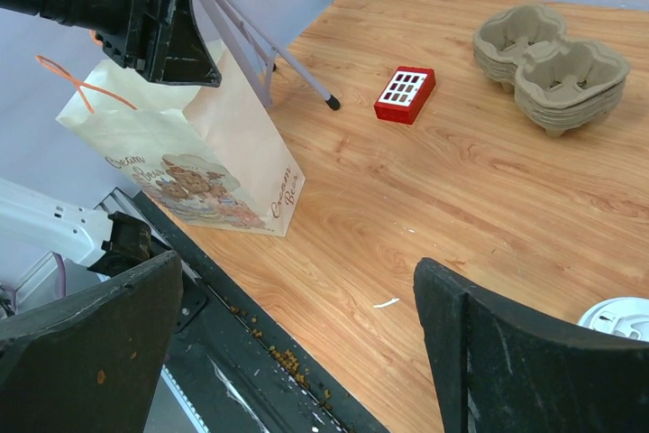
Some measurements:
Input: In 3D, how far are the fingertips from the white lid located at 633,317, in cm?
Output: 30.8 cm
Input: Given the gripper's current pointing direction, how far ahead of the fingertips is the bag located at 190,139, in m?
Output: 0.259 m
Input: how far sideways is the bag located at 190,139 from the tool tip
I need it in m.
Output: 0.132 m to the left
